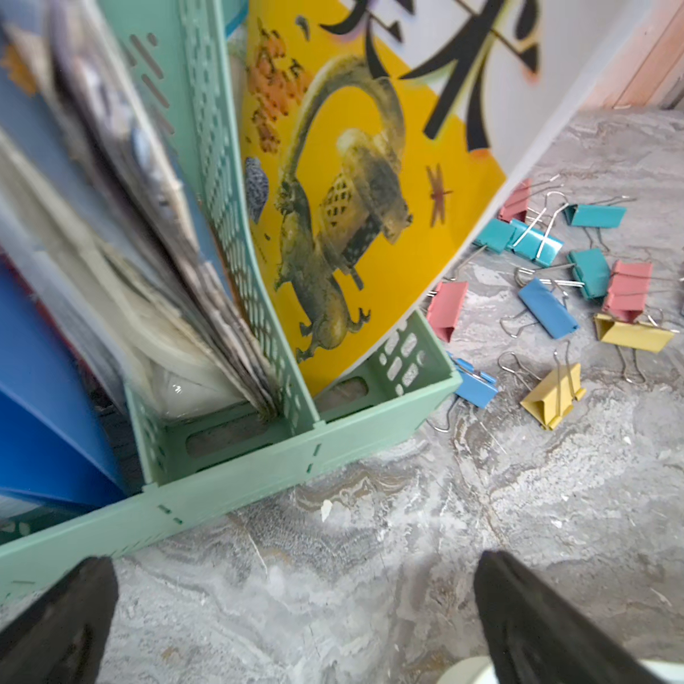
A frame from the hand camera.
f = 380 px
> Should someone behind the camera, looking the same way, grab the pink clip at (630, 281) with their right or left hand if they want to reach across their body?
Left.
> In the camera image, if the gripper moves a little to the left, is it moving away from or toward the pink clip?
Away from.
